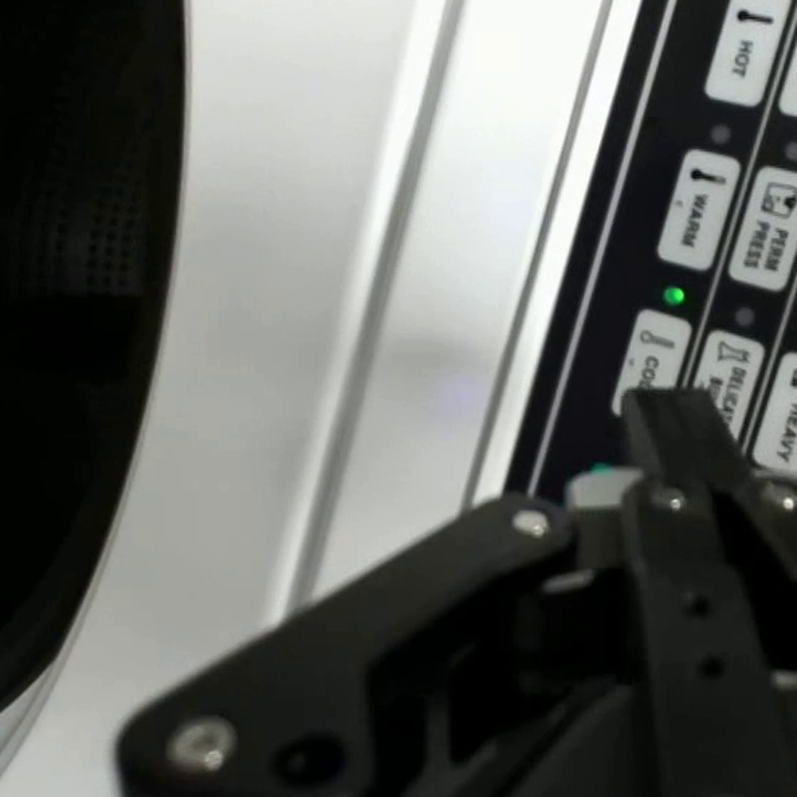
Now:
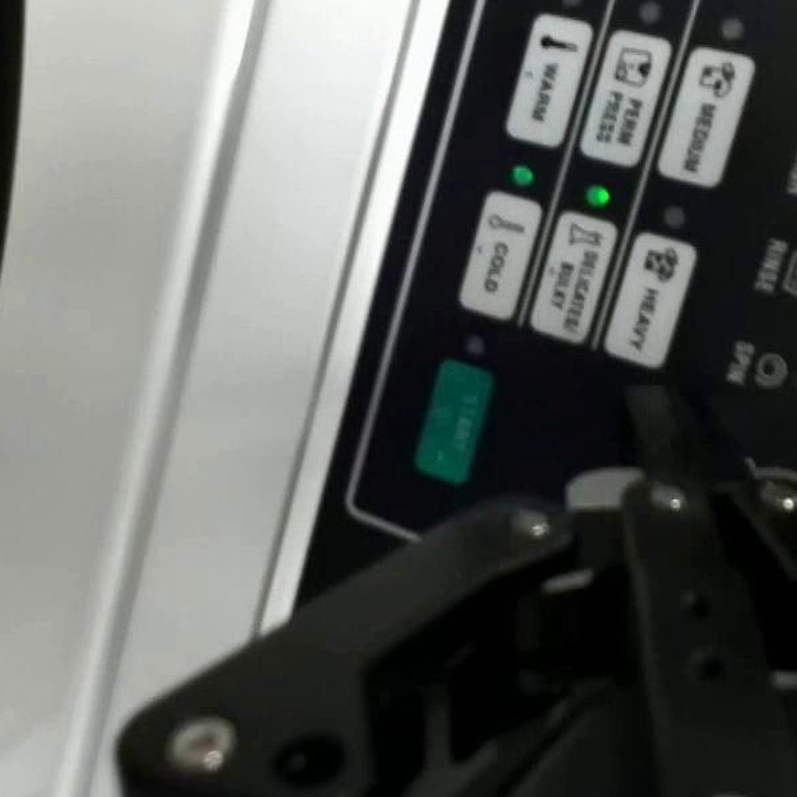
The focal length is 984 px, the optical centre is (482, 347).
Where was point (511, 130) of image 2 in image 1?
[662, 254]
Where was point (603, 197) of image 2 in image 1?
[750, 318]
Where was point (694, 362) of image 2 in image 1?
out of view
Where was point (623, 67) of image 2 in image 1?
[769, 200]
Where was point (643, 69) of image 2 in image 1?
[789, 202]
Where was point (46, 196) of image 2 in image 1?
[207, 296]
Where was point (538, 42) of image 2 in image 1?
[688, 174]
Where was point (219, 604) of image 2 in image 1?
hidden
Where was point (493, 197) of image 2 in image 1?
[644, 315]
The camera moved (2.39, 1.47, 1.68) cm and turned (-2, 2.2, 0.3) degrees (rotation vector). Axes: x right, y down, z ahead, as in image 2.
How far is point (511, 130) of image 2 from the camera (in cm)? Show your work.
Same point in image 1: (662, 254)
Lens distortion: small
Without the rotation = (662, 254) rotated by (2, -2.2, -0.3) degrees = (623, 219)
Shift in x = 623 - 511 = 112 px
Pixels from centre = 623 - 482 = 141 px
Depth = (focal length * move right - pixels from centre * move ahead) / shift = (984 * 2.39 - 141 * 1.68) / 112 = (2351.76 - 236.88) / 112 = 2114.88 / 112 = 18.9 cm
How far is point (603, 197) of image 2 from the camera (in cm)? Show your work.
Same point in image 1: (750, 318)
Lens distortion: small
Without the rotation = (750, 318) rotated by (2, -2.2, -0.3) degrees = (710, 283)
Shift in x = 710 - 603 = 107 px
Pixels from centre = 710 - 482 = 228 px
Depth = (focal length * move right - pixels from centre * move ahead) / shift = (984 * 2.39 - 228 * 1.68) / 107 = (2351.76 - 383.04) / 107 = 1968.72 / 107 = 18.4 cm
